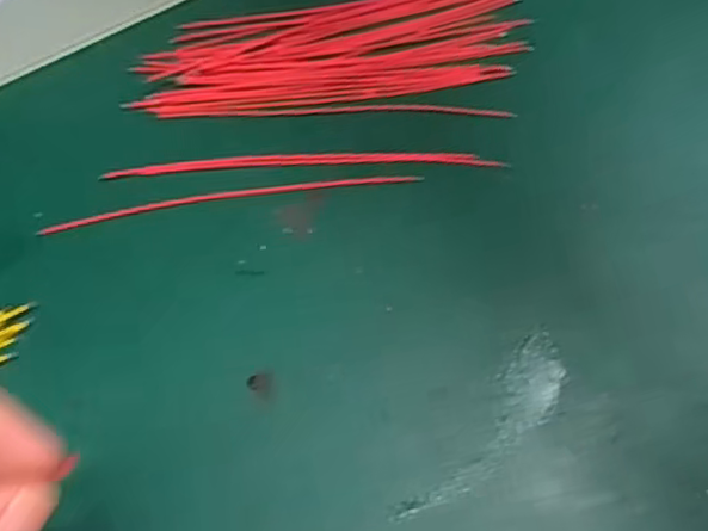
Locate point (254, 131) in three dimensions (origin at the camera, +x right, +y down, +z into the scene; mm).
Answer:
(-36, -49, 283)

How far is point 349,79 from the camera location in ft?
0.960

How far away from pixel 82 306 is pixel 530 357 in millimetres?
144

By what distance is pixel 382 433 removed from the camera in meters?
0.233

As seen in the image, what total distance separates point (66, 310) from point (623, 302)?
18.0 centimetres

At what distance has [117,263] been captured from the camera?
0.848 feet

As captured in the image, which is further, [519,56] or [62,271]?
[519,56]

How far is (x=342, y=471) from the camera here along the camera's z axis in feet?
0.744

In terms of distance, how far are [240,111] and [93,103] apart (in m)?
0.053

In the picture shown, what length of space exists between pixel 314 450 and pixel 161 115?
0.136m

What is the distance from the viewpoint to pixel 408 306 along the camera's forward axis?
251 mm

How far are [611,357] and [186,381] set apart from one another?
0.132 metres

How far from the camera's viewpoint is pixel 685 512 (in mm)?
219

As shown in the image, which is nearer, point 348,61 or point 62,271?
point 62,271

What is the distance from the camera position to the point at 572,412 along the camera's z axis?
233 millimetres

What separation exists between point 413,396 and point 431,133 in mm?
99

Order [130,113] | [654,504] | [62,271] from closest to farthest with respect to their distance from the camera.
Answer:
[654,504]
[62,271]
[130,113]

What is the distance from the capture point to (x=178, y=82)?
11.42 inches

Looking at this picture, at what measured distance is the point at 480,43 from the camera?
11.70 inches

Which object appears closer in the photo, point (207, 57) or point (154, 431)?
point (154, 431)

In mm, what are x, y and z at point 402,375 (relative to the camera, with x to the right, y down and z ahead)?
(15, 35, 241)

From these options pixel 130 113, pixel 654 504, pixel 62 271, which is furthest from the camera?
pixel 130 113

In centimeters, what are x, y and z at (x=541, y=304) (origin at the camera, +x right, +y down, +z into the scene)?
(6.1, 1.3, 24.8)
